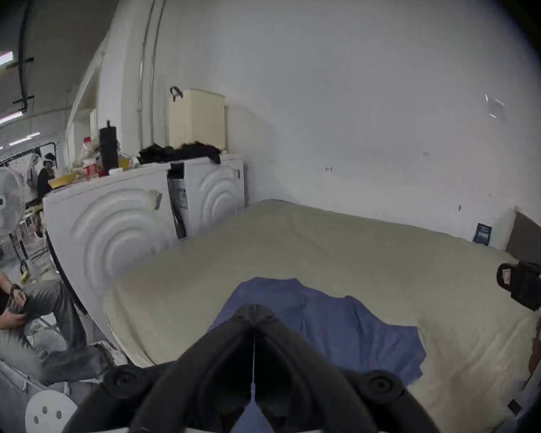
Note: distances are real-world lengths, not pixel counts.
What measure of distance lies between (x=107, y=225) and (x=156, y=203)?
244mm

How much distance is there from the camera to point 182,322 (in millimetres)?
360

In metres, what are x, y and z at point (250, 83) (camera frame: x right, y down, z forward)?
(-0.133, -1.043, 1.210)

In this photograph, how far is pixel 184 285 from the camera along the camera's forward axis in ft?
1.582

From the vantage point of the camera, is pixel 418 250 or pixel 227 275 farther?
pixel 418 250

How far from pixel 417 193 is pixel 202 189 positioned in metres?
1.326

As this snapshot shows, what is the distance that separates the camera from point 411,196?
38.70 inches

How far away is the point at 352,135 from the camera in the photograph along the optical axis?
1.052 m

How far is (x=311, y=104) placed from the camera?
1.098m

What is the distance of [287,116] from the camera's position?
1193mm

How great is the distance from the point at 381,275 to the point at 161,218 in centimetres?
91.1

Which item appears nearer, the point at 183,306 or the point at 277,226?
the point at 183,306

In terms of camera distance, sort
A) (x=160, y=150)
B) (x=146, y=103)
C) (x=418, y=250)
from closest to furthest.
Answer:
(x=418, y=250) < (x=160, y=150) < (x=146, y=103)

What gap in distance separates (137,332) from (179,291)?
17.0cm

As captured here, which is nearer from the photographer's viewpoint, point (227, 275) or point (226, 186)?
point (227, 275)

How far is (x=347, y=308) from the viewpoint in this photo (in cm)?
41.0

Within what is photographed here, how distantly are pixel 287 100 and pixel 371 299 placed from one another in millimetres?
1277

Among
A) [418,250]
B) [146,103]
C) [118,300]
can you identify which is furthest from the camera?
[146,103]

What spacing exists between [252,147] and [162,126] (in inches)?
36.79

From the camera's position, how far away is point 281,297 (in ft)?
1.474

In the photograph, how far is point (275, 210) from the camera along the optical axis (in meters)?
1.131

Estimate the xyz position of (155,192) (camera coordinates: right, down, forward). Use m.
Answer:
(-0.494, -0.110, 0.695)

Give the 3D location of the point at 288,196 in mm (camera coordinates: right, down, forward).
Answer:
(138, -148, 1379)
